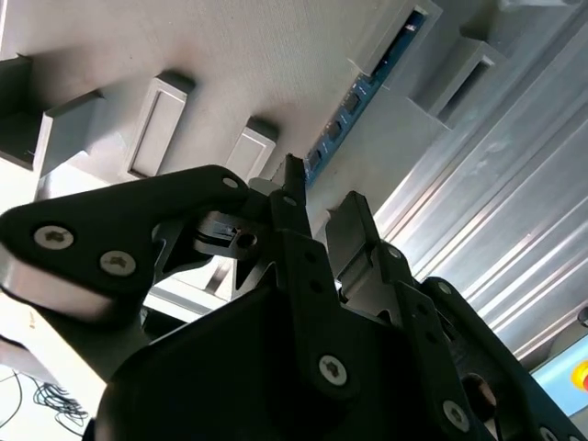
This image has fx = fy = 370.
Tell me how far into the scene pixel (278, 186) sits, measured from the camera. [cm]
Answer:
It's about 13.3 centimeters away.
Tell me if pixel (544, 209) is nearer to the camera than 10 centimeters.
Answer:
No
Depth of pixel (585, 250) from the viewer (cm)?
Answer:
23.4 centimeters from the camera.
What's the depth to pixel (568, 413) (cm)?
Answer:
It's about 27.0 centimeters away.
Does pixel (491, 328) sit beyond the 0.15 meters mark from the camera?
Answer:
Yes
